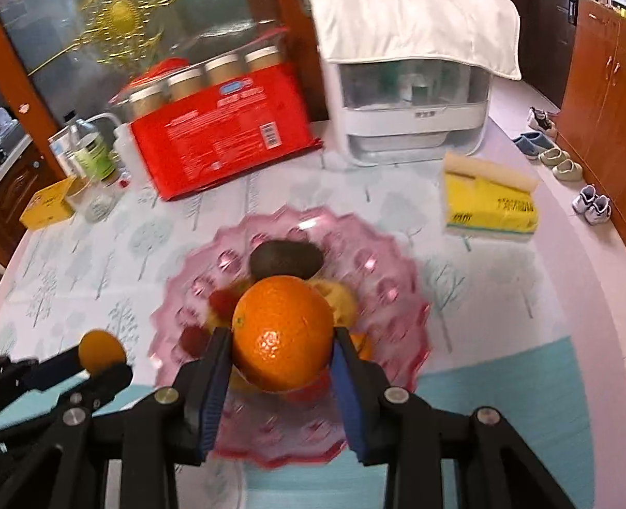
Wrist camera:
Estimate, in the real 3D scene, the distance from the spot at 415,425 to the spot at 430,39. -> approx. 398 mm
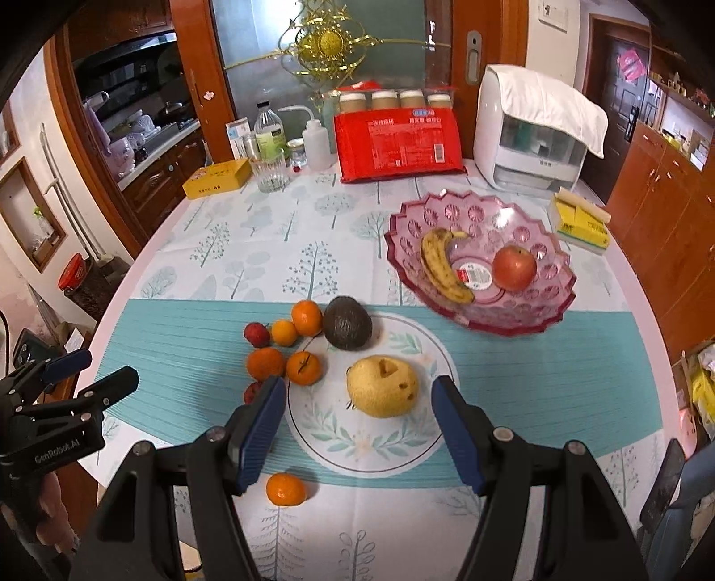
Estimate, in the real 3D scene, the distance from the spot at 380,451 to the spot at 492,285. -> approx. 277 mm
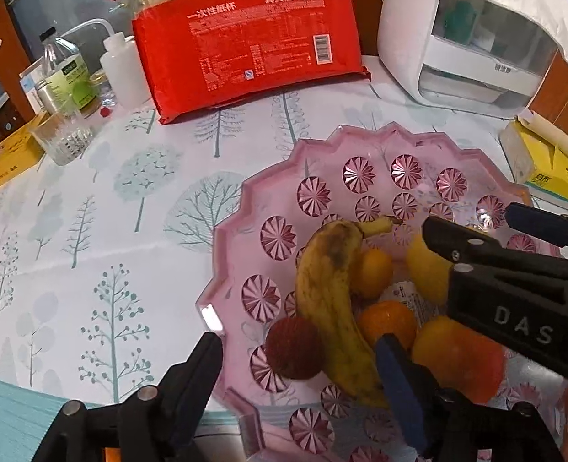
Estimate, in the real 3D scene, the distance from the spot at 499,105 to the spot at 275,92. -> approx. 359 mm
